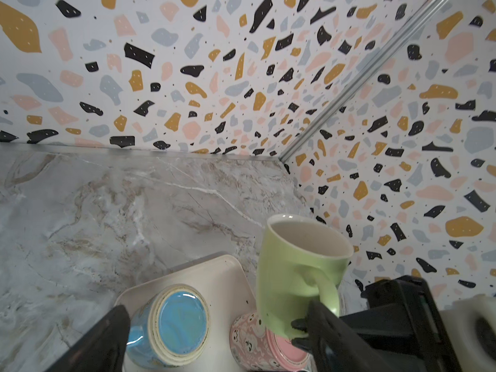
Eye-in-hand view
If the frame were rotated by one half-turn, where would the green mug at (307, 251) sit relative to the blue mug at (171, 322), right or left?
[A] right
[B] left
[B]
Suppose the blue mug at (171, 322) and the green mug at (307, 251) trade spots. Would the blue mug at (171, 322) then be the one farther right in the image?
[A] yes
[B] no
[A]
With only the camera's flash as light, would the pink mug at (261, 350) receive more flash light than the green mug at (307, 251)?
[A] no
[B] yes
[A]
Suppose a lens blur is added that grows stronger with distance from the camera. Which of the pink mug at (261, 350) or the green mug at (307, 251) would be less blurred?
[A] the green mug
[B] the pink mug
[A]
